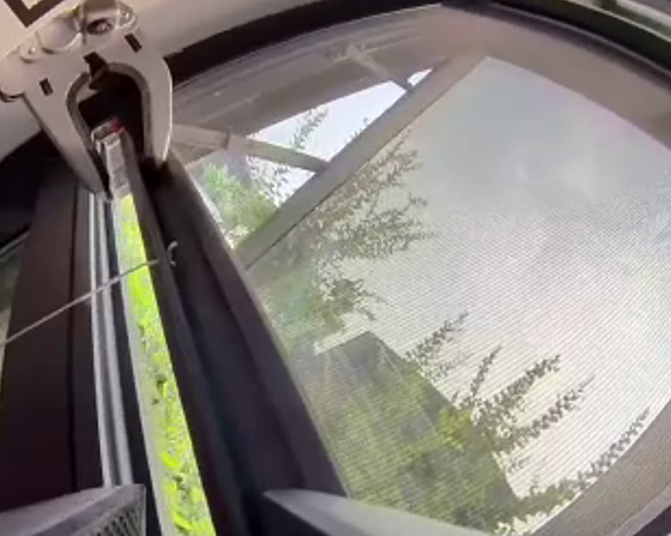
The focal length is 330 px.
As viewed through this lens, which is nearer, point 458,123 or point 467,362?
point 467,362

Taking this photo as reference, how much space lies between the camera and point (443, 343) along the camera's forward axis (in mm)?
434

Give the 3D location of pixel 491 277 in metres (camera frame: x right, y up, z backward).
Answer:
(0.202, -0.008, -0.451)

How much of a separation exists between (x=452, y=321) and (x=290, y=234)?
333 millimetres

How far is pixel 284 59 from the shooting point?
45.2 cm

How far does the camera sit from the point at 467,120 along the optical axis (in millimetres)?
578

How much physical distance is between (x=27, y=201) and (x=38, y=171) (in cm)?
6.1

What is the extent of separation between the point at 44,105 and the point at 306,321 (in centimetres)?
45.2

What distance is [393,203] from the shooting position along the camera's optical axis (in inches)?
22.18

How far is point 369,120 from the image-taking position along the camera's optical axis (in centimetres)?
63.5

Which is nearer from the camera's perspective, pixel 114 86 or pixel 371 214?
pixel 114 86

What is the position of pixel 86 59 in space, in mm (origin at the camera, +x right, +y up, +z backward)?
(-155, 157, -173)

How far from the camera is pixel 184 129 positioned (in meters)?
0.446

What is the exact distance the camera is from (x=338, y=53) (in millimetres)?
501

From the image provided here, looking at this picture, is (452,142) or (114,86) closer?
(114,86)

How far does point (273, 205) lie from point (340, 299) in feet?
0.784

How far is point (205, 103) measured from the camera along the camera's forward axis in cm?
43.3

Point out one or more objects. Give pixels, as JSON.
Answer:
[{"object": "bar", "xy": [214, 358]}]
